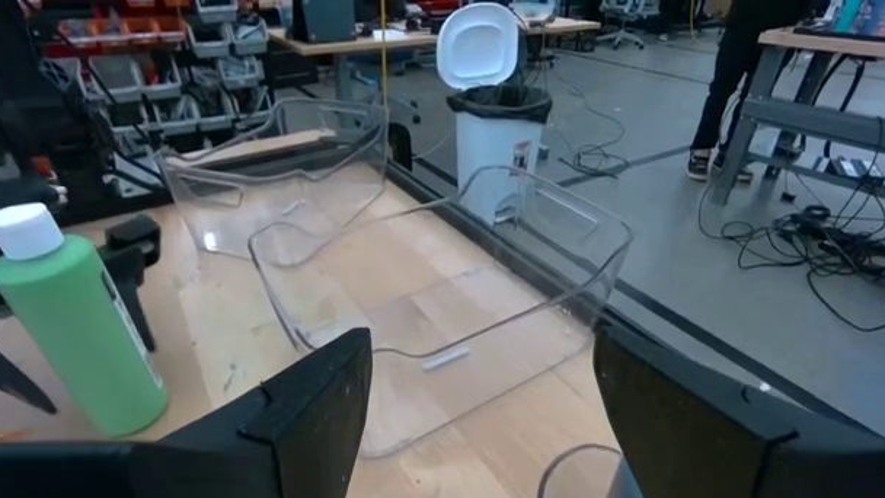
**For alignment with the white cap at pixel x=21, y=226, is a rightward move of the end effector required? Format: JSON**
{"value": false}

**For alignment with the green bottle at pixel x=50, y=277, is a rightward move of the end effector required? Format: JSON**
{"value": false}

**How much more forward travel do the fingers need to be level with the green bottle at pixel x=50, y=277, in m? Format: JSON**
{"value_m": 0.135}

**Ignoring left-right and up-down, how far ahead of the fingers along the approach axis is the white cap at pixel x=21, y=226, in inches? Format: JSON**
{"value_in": 5.5}

